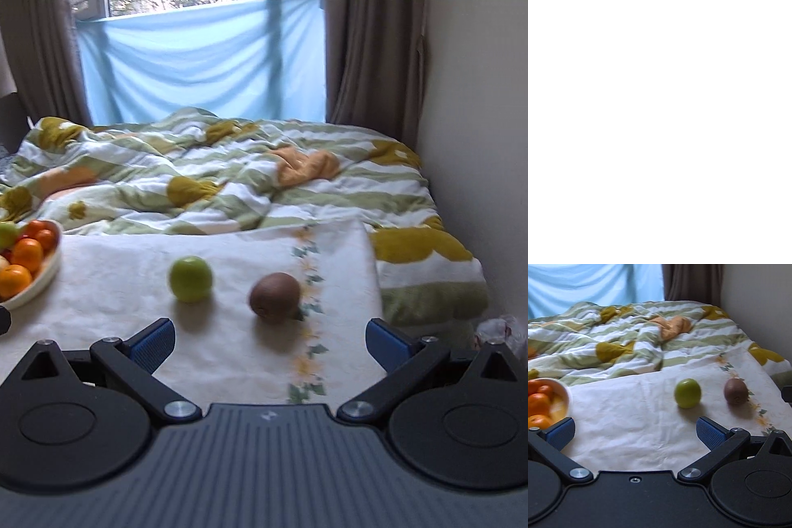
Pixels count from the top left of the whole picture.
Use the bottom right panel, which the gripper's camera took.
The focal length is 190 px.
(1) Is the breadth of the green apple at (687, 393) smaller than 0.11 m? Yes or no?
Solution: Yes.
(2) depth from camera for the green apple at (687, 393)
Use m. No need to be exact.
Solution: 0.32 m.
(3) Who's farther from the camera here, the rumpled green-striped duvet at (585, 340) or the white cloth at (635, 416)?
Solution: The rumpled green-striped duvet.
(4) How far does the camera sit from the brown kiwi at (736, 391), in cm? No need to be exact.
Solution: 31 cm.
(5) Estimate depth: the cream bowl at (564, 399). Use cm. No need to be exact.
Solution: 36 cm.
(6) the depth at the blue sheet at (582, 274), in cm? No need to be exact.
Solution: 127 cm.
